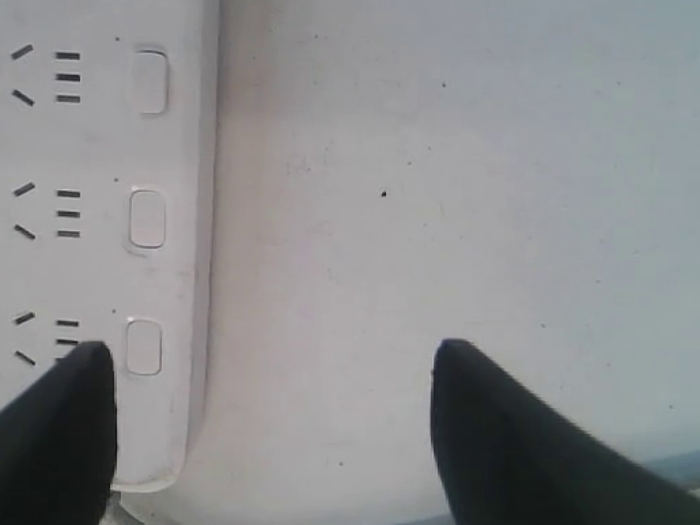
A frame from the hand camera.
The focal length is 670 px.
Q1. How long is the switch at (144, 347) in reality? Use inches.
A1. 0.7in

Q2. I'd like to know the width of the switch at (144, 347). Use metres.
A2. 0.011m

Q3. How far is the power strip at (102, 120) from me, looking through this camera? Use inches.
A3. 8.3in

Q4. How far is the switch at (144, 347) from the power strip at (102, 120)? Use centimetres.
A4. 7.4cm

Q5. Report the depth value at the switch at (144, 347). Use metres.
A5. 0.218m

